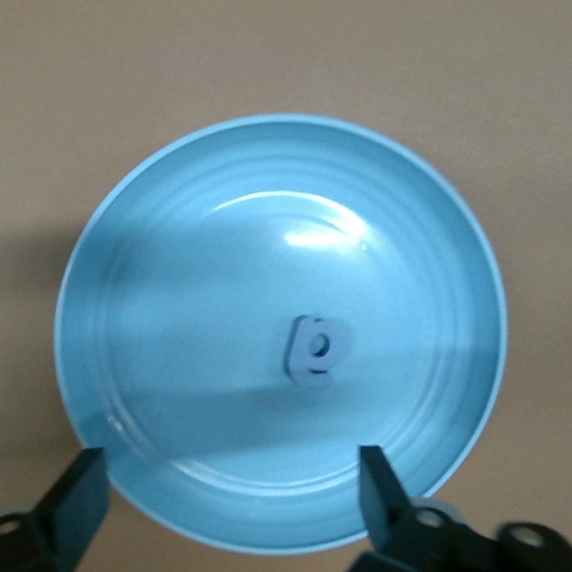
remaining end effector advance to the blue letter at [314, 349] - 0.059 m
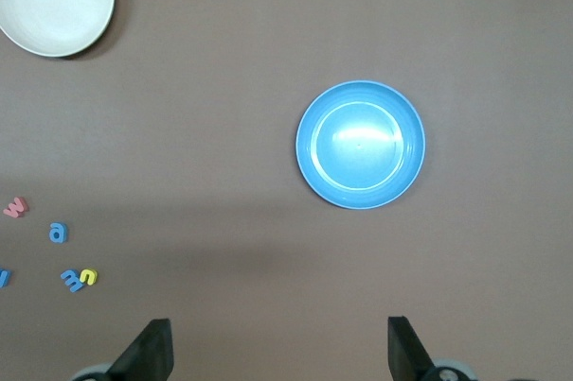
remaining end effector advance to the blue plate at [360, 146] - 0.426 m
